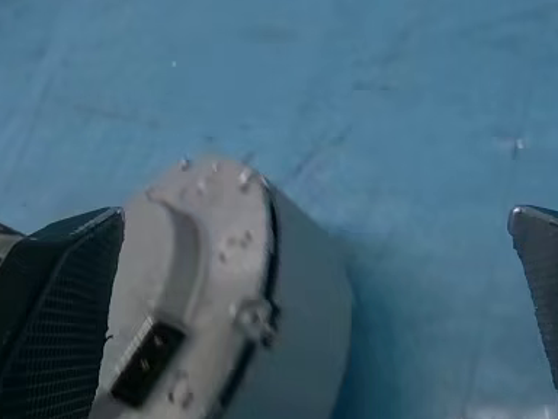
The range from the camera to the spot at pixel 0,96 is 376 mm.
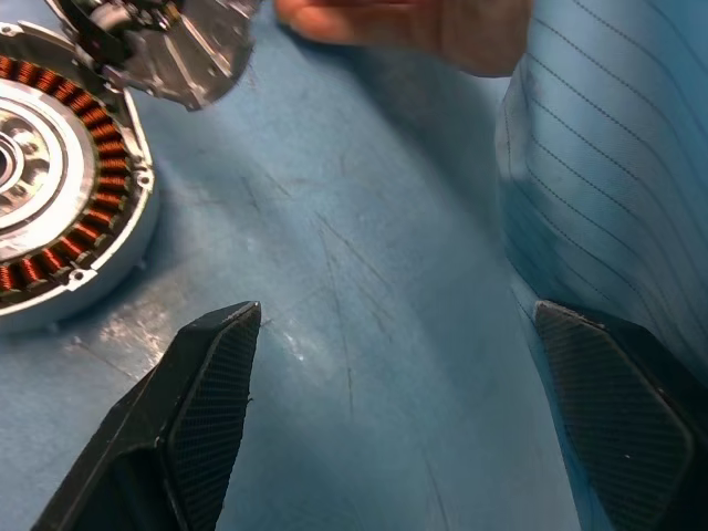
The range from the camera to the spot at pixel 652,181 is 74 mm.
